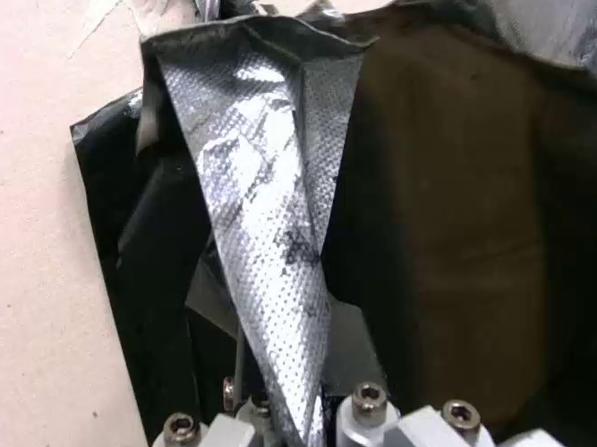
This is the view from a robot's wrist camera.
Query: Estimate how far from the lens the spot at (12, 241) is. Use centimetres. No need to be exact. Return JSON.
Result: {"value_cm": 28}
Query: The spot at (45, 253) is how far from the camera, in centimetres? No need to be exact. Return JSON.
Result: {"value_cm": 29}
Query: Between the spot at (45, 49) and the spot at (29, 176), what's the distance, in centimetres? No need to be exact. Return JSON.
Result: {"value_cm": 7}
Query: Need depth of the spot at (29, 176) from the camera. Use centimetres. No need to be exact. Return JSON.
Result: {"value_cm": 29}
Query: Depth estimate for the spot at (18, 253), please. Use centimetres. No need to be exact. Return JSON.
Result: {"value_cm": 28}
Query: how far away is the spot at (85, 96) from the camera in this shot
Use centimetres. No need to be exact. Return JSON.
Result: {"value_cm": 30}
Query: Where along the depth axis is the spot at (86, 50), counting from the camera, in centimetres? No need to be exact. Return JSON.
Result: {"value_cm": 30}
